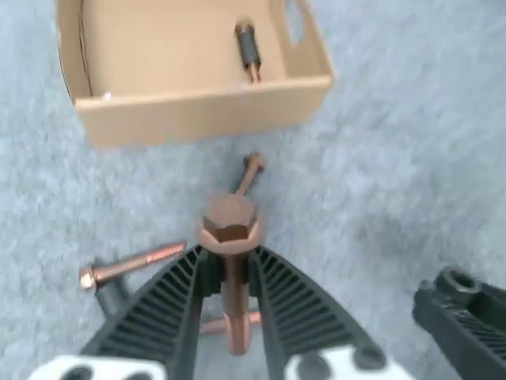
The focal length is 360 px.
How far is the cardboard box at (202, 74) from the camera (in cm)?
26.0
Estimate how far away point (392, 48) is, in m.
0.393
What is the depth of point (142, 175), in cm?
29.4
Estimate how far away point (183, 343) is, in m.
0.083
